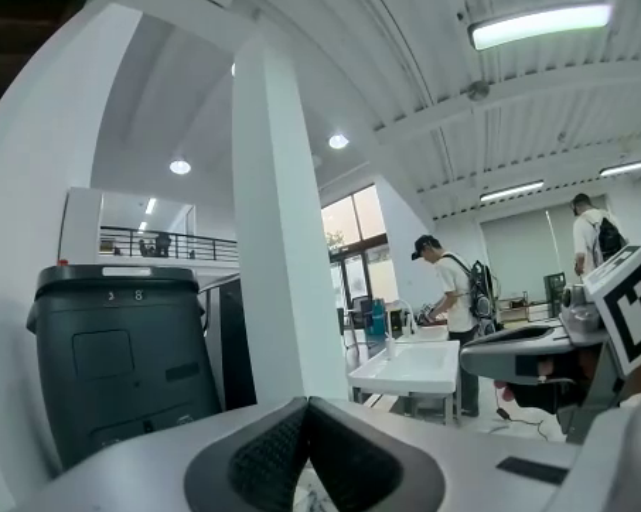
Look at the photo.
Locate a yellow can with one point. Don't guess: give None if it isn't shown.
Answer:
None
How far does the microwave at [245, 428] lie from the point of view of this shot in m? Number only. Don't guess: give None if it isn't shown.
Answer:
None
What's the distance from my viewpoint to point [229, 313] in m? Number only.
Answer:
0.90
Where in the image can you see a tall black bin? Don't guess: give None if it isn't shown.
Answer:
[119, 352]
